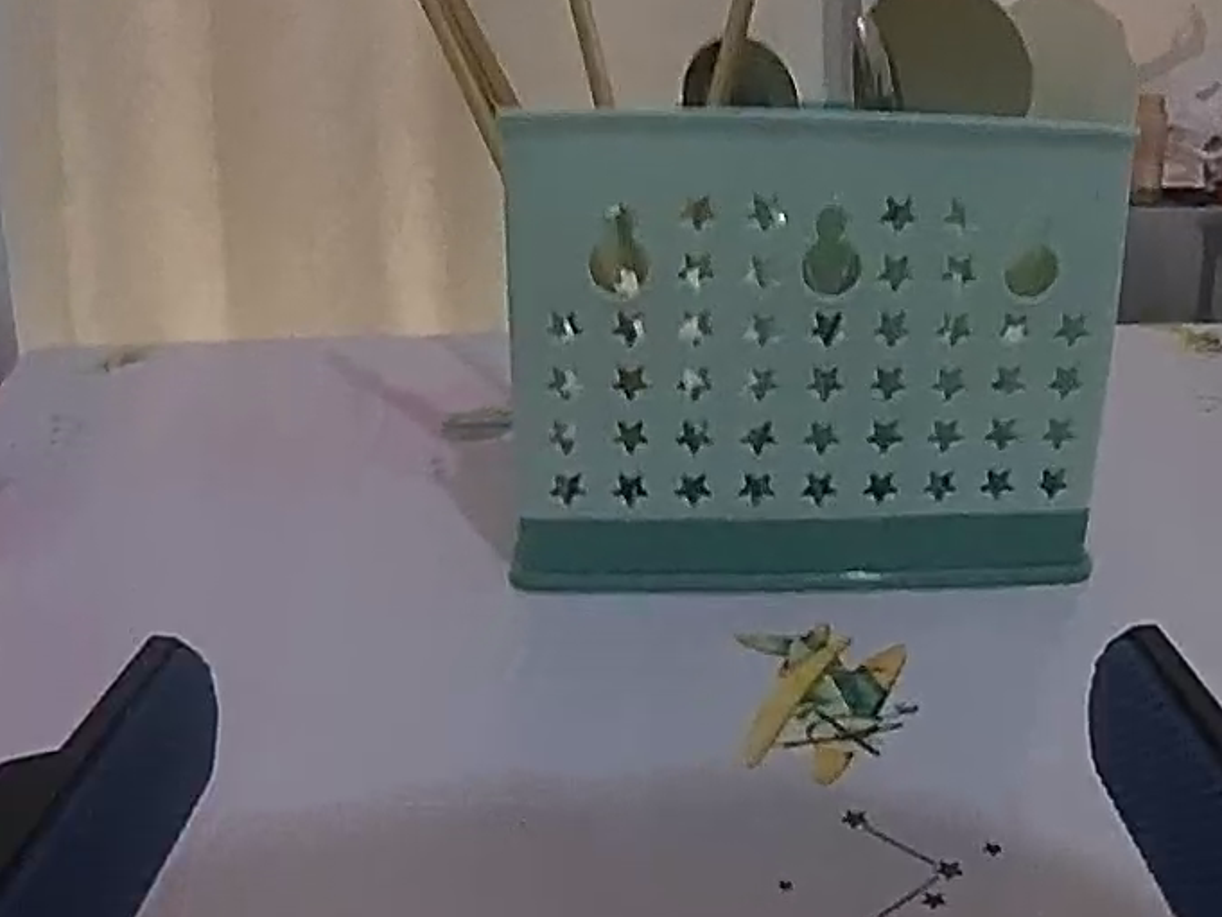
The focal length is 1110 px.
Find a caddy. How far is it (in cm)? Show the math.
Position in the image: (792, 349)
Edges: (511, 349), (1112, 342)
Apparent span = sqrt((1112 - 511)**2 + (349 - 342)**2) = 601 px
Physical span ~ 18.9 cm
Distance = focal length * physical span / apparent span = 1110 * 18.9 / 601 = 34.9 cm
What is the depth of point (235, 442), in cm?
46.2
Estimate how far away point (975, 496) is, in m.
0.346
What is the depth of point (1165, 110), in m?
1.640
